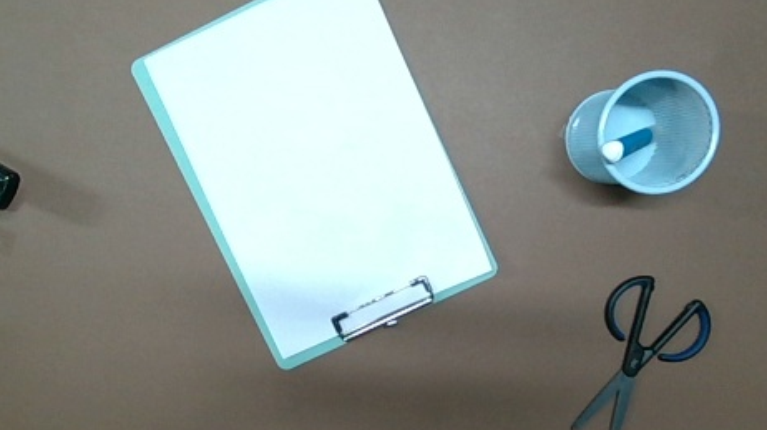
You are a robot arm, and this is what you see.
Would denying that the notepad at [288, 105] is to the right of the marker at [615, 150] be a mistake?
No
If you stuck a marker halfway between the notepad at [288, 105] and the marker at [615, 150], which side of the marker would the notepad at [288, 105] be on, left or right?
Left
